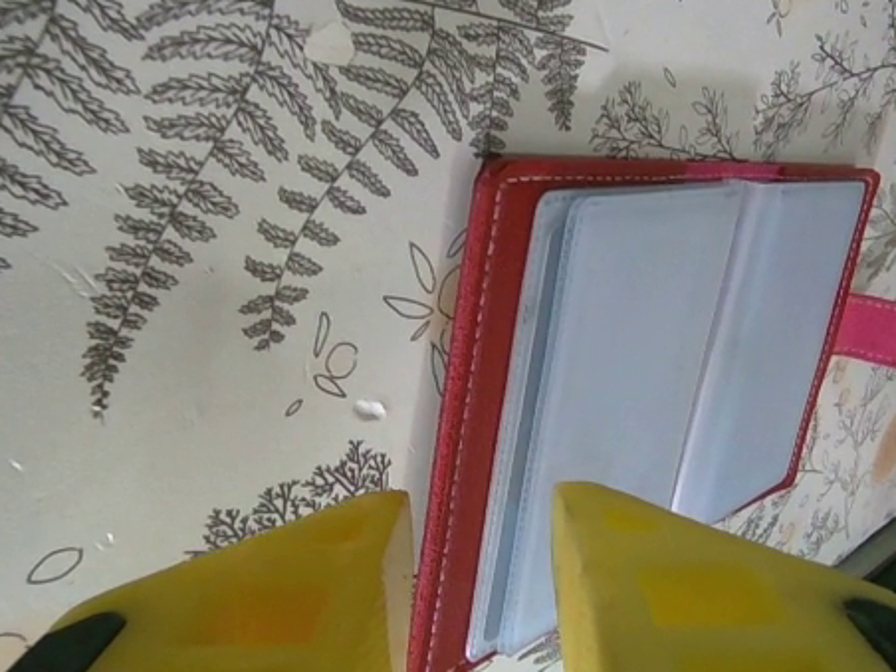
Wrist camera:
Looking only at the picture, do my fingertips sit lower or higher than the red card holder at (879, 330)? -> lower
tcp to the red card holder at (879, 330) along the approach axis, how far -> 13.9 centimeters
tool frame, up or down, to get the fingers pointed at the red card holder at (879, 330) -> down
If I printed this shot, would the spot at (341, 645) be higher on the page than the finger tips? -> no
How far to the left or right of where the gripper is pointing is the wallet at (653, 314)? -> right 3.5 centimeters
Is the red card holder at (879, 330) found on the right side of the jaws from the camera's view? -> yes
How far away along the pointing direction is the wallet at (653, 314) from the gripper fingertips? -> 6.5 centimeters
